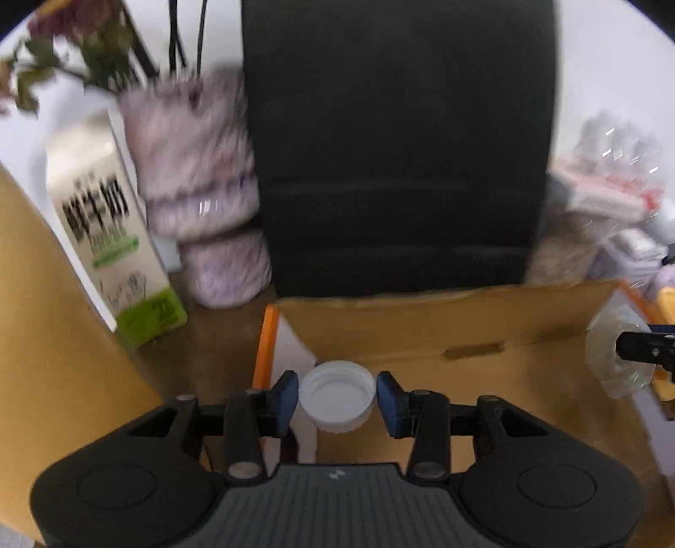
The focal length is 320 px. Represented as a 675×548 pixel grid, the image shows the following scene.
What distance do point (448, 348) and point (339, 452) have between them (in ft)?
0.406

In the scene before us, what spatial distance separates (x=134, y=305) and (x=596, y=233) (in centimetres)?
49.2

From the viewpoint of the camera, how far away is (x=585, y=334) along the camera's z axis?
24.2 cm

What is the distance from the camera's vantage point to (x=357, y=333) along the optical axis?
23.5 cm

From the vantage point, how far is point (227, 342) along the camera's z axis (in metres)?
0.285

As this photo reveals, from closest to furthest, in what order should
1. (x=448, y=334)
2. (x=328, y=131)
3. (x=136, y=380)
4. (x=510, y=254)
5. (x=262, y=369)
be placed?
(x=136, y=380) → (x=262, y=369) → (x=328, y=131) → (x=448, y=334) → (x=510, y=254)

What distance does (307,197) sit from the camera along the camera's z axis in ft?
0.799

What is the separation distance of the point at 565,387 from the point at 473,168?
20.0 cm

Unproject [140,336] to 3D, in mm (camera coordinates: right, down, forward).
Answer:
(-205, 33, 277)

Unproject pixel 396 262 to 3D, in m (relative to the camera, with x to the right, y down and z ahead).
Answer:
(0.053, -0.038, 0.282)

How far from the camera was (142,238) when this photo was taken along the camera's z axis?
237mm

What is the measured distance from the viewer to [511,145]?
0.201 meters

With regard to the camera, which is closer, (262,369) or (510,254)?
(262,369)

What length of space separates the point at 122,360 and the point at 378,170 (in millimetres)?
216

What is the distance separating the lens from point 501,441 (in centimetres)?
6.6

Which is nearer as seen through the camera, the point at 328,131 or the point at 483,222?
the point at 328,131

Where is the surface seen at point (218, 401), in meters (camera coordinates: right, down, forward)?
(-0.098, 0.079, 0.234)

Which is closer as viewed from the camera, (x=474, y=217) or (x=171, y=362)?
(x=474, y=217)

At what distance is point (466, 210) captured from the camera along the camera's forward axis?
0.802 feet

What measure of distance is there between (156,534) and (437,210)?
0.878 ft

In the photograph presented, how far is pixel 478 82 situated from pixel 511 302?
0.571ft

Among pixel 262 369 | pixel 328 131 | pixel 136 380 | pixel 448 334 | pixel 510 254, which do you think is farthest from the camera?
pixel 510 254

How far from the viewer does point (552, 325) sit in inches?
9.36
